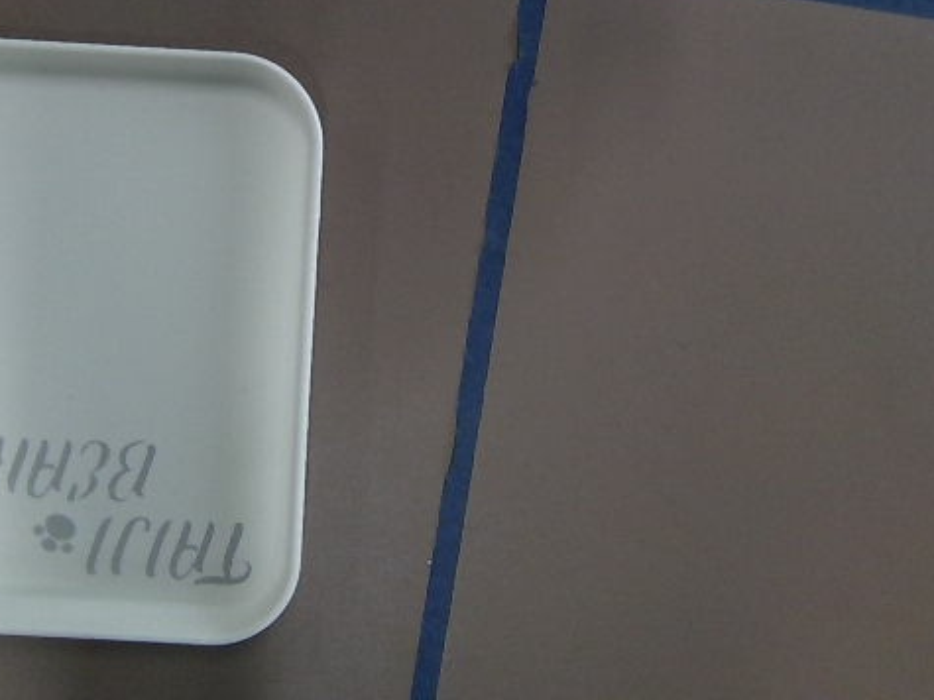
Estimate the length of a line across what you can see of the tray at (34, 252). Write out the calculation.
True size ≈ 22.7 cm
Edges: (5, 631), (38, 42)
Size in the image = √((38 − 5)² + (631 − 42)²) = 590 px
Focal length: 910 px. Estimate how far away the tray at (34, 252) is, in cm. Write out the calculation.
Depth = focal length × true size ÷ size in the image = 910 × 22.7 ÷ 590 = 35.0 cm
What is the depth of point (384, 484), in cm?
35.6
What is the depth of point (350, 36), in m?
0.343
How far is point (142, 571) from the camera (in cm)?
35.5
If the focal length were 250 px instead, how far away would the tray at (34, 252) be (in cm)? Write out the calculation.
Depth = focal length × true size ÷ size in the image = 250 × 22.7 ÷ 590 = 9.6 cm
